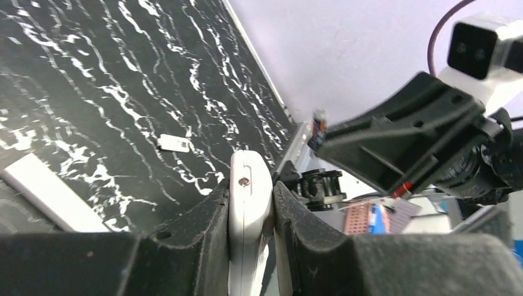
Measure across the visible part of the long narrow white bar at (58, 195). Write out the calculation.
Real size ≈ 3.5 cm
Opposite edges: (44, 213), (67, 186)
Size in the image = sqrt((67 - 44)^2 + (213 - 186)^2) = 35 px
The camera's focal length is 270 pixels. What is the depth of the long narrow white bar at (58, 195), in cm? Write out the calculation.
Depth = focal length * real size / size in the image = 270 * 3.5 / 35 = 27.0 cm
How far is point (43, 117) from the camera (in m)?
0.299
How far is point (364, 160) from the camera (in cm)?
21.9
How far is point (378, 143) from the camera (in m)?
0.212
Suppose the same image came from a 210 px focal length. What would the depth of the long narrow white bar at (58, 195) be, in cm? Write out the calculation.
Depth = focal length * real size / size in the image = 210 * 3.5 / 35 = 21.0 cm
